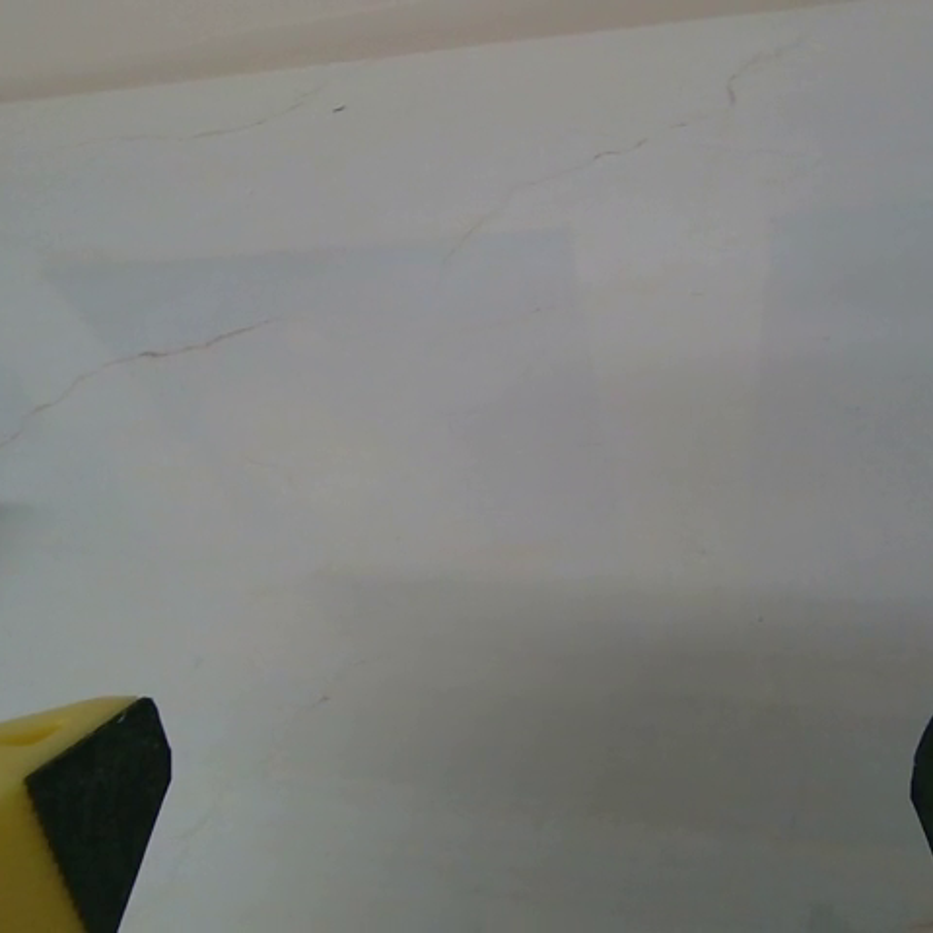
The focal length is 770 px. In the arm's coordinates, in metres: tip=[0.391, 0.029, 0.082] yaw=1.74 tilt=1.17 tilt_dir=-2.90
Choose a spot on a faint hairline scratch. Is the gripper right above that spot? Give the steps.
Faint hairline scratch: at (193, 348)
Spot straight below the gripper: (597, 870)
Error right in the image: about -0.138 m
Error up in the image: about 0.175 m
Image right, in the arm's axes = (cos(yaw), sin(yaw)) = (cos(1.74), sin(1.74)) = (-0.168, 0.986)
Image up, in the arm's axes = (-sin(yaw), cos(yaw)) = (-0.986, -0.168)
Move = error right * image right + error up * image up = -0.138 * (-0.168, 0.986) + 0.175 * (-0.986, -0.168) = (-0.149, -0.165) m
New position = tip + move = (0.391, 0.029) + (-0.149, -0.165) = (0.242, -0.136) m
Length of the move = sqrt((-0.149)^2 + (-0.165)^2) = 0.222 m
Lined up (within 0.02 m)? 0.222 >= 0.02, so no
